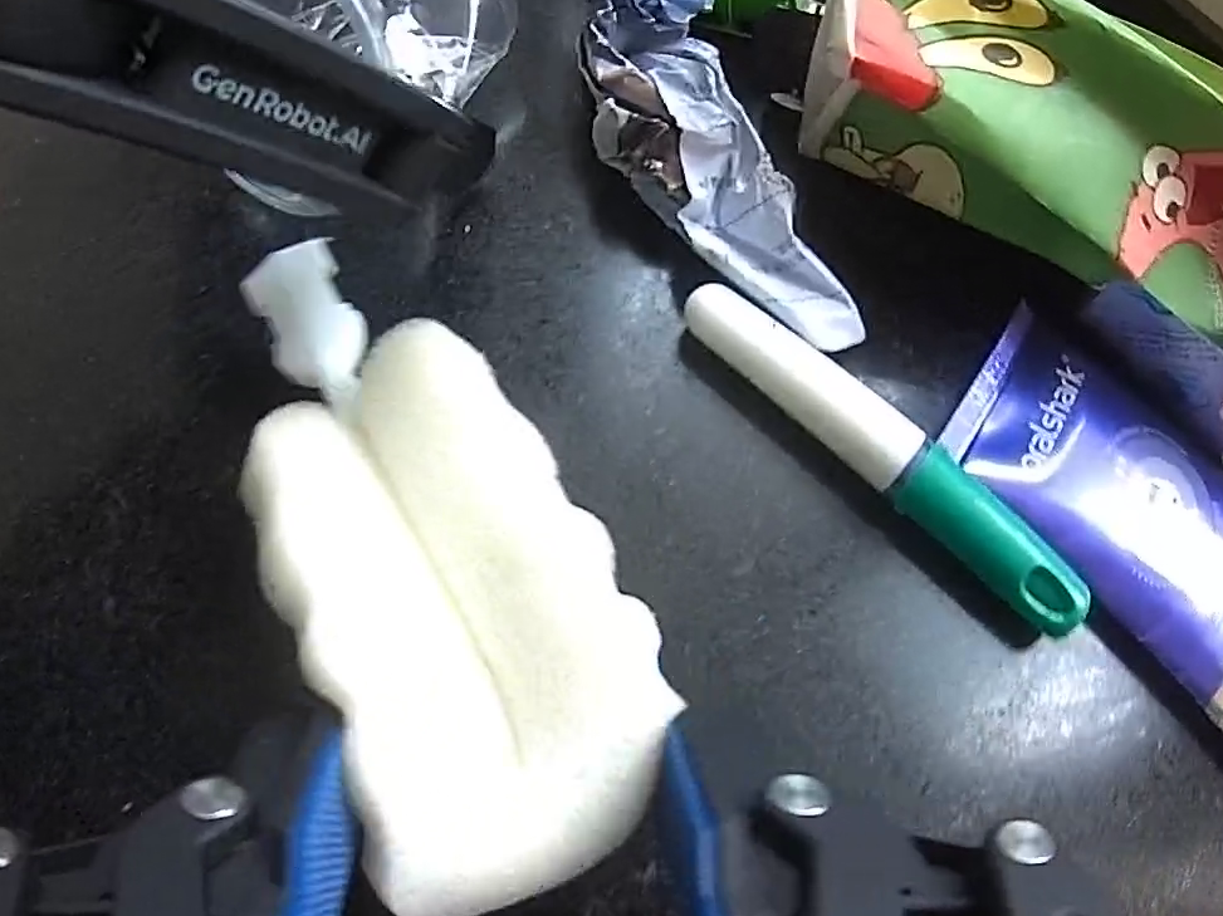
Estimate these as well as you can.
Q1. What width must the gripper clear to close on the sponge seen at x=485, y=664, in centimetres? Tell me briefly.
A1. The estimated width of the sponge seen at x=485, y=664 is 4.5 centimetres.

